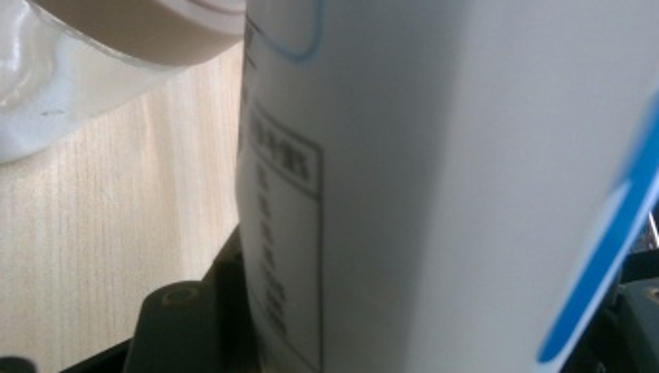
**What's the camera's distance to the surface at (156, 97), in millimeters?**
193 millimeters

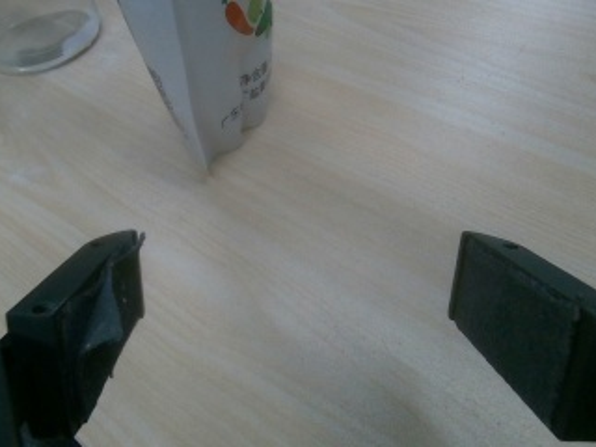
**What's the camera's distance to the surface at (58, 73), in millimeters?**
228 millimeters

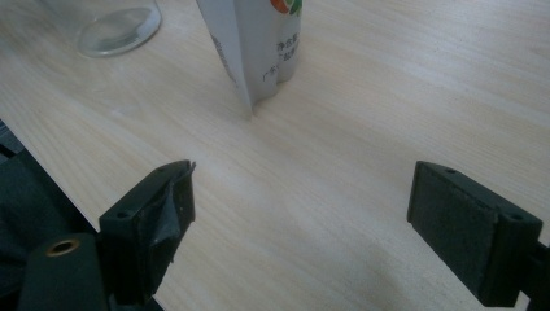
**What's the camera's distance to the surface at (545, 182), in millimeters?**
136 millimeters

